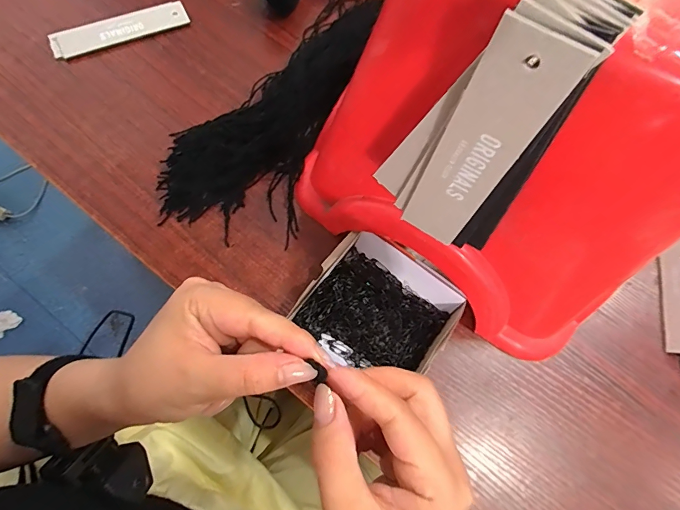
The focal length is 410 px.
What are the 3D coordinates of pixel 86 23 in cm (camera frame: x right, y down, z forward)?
(-26.0, -23.7, 40.7)

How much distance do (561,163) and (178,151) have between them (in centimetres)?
29.7

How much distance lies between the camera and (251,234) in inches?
13.72

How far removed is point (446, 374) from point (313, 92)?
263mm

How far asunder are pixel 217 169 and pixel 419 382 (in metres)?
0.250

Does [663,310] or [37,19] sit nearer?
[663,310]

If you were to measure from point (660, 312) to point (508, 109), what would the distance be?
0.986 ft

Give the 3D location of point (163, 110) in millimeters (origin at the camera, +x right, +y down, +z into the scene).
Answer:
(-170, -139, 386)

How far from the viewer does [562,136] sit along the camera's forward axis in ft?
0.607

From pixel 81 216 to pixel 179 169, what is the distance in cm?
92.1

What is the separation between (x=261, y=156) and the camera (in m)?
0.362

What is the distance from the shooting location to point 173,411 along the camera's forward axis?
0.185 meters

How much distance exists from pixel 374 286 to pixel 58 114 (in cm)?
33.4

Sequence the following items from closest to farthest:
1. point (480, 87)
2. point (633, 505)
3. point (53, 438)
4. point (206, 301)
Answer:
point (480, 87), point (206, 301), point (53, 438), point (633, 505)

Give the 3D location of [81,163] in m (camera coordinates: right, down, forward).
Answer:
(-0.233, -0.082, 0.358)

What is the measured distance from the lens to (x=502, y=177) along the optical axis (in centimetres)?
18.6

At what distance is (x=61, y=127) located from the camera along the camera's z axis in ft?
1.201

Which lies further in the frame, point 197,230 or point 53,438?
point 197,230

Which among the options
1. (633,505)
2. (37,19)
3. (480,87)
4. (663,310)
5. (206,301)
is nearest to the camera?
(480,87)

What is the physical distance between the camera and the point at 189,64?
40.6 centimetres

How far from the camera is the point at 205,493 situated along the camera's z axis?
15.86 inches

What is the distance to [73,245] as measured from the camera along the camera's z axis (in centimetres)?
107.6

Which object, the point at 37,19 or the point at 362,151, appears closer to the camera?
the point at 362,151
